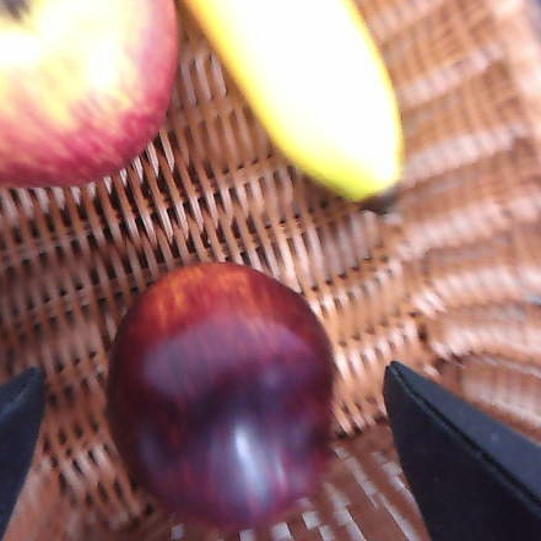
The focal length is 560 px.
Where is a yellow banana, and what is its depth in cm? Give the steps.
Location: (279, 16)
Opposite edges: (243, 90), (360, 15)
Apparent size = √((360 - 243)² + (90 - 15)²) = 139 px
Actual size ≈ 3.8 cm
Depth = focal length · actual size / apparent size = 560 · 3.8 / 139 = 15.3 cm
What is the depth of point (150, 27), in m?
0.124
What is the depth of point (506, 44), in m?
0.137
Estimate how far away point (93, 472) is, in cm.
17.8
